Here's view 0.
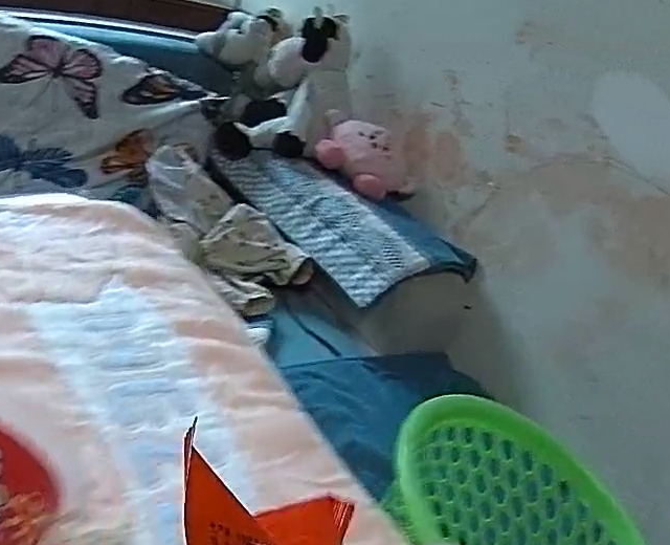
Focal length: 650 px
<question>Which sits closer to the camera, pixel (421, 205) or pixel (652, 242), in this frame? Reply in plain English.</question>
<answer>The nearer one is pixel (652, 242).</answer>
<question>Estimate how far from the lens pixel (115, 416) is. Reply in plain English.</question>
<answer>Its depth is about 35 cm.</answer>
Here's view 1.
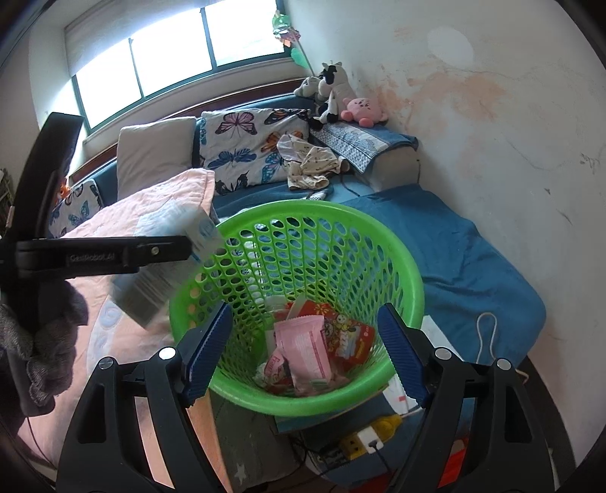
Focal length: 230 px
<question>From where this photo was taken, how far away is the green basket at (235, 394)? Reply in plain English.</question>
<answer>Depth: 15 cm.</answer>
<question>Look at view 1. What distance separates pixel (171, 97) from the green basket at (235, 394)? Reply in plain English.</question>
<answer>They're about 207 cm apart.</answer>
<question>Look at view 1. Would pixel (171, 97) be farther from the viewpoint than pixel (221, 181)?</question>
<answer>Yes.</answer>
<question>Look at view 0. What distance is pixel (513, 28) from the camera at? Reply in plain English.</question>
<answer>Around 117 cm.</answer>
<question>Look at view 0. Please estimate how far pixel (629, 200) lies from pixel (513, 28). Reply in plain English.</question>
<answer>My estimate is 39 cm.</answer>
